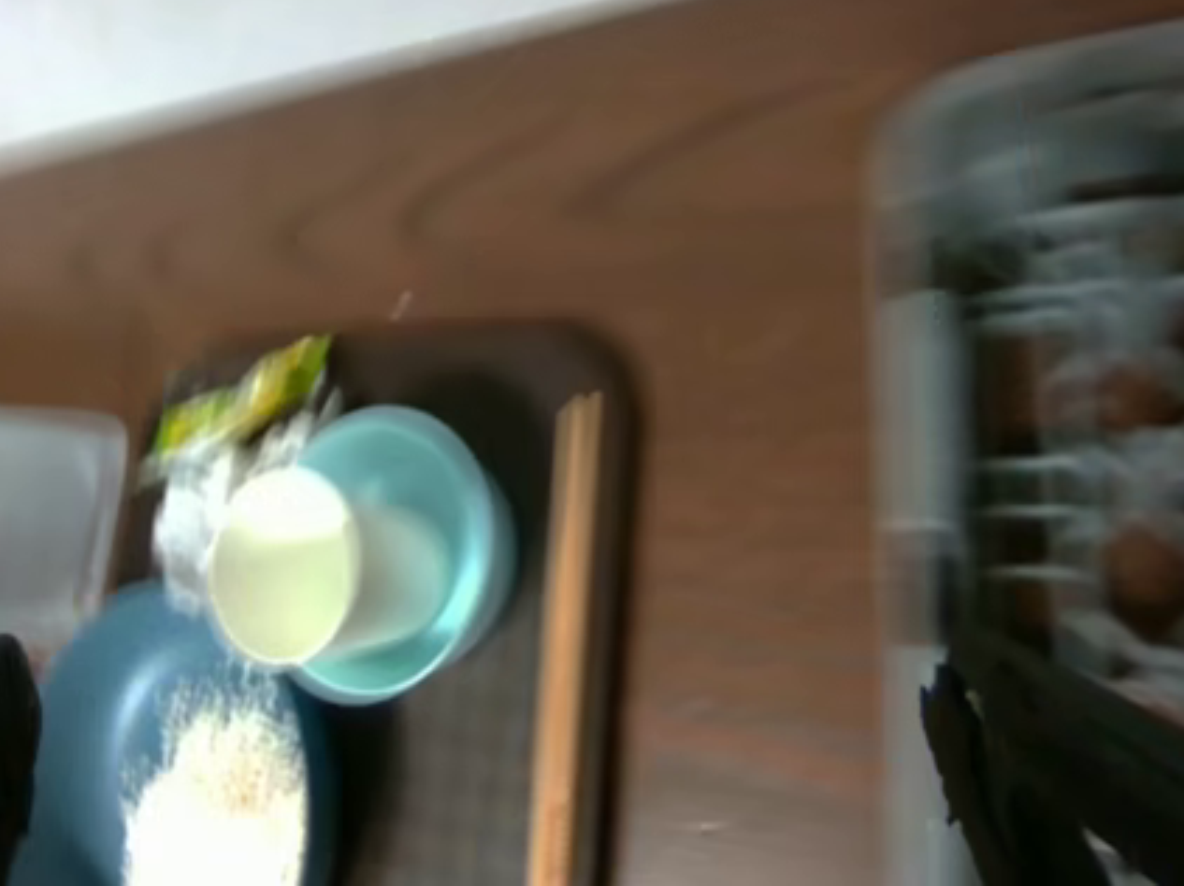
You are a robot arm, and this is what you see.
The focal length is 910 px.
Operator: If the wrist turned the camera toward the small light-blue bowl at [385, 452], would it be turning right or left?
Robot: Left
Operator: If one arm comes in from the left edge of the photo and another from the right, which arm is farther from the white cup, right or left?
Robot: Right
Operator: After a pan to centre the white cup that stops halfway, on which side of centre does the white cup remain, right or left?
Robot: Left
